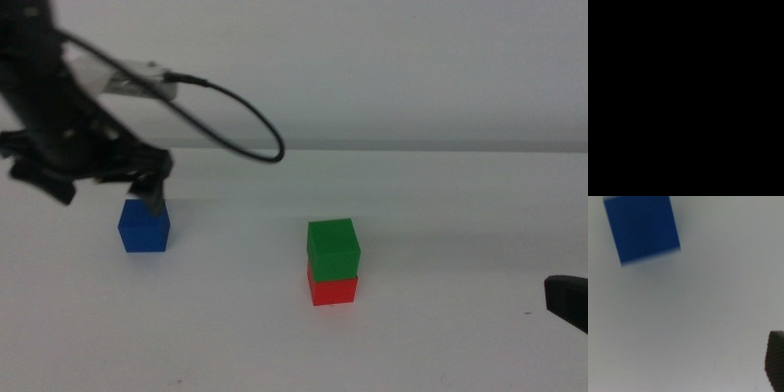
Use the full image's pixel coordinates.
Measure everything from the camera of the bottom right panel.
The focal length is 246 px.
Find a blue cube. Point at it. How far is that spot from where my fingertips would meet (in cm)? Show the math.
Where the fingertips would meet: at (669, 358), depth ≈ 11.9 cm
Blue cube: at (642, 228), depth ≈ 18.9 cm
Ahead = object depth − fingertip depth = 18.9 − 11.9 = 7.0 cm
Right of the fingertips ≈ -1.8 cm
Down from the fingertips ≈ -8.1 cm
Total distance = √(ahead² + right² + down²) = √(7.0² + (-1.8)² + (-8.1)²) = 10.9 cm
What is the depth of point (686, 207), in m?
0.240
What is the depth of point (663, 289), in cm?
25.3
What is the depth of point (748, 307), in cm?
26.2
